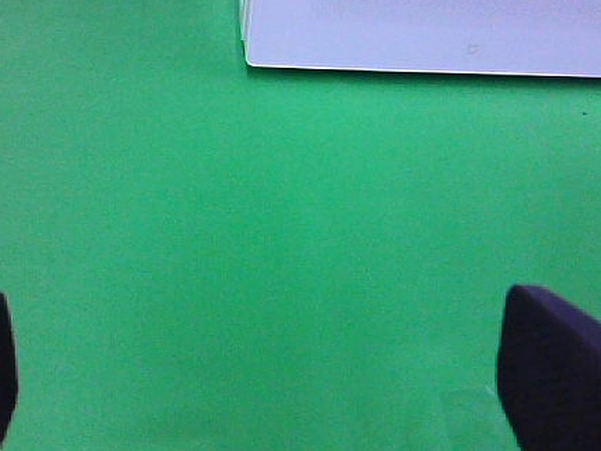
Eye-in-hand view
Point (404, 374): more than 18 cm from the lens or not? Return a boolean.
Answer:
True
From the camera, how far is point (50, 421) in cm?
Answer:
37.0 cm
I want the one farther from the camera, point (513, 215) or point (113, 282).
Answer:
Point (513, 215)
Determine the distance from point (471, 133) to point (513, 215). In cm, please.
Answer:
7.8 cm
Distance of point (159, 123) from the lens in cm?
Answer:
50.1 cm
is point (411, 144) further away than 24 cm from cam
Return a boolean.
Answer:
True
